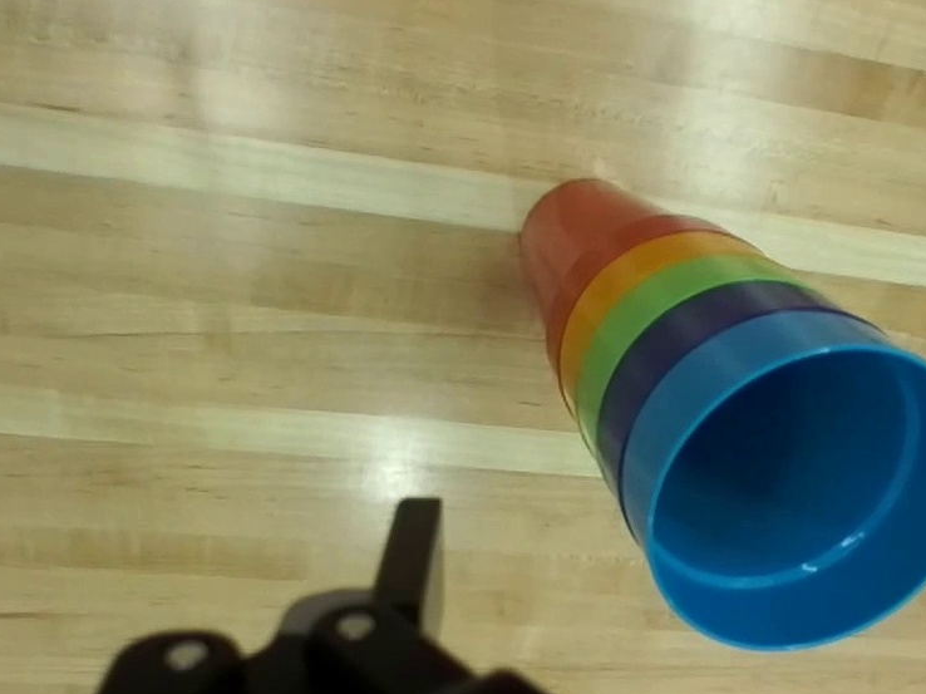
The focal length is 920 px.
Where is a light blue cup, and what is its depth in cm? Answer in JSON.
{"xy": [799, 466], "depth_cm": 29.4}
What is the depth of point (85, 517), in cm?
47.9
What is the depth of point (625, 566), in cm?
55.2
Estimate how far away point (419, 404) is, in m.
0.483
